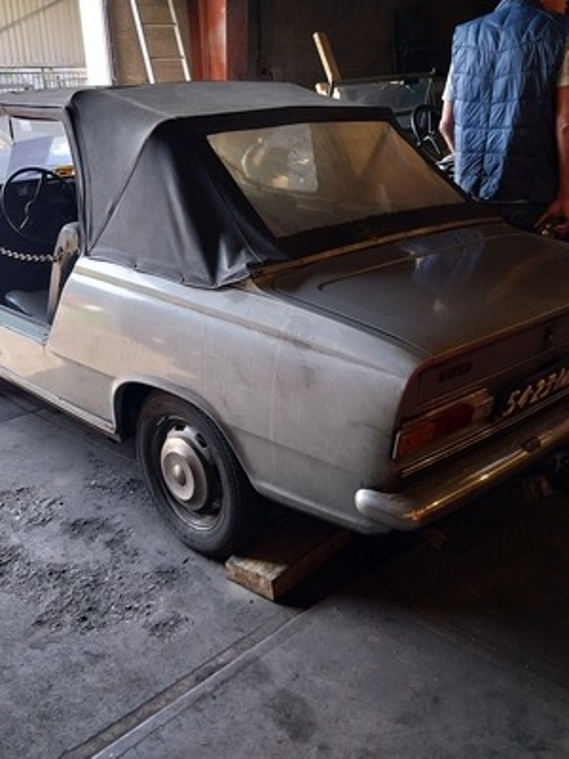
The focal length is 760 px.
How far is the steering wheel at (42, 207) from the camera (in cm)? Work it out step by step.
Edges: (37, 166), (37, 244)
Real size ≈ 36.0 cm
Apparent size = 244 - 166 = 78 px
Depth = focal length · real size / apparent size = 760 · 36.0 / 78 = 350.8 cm
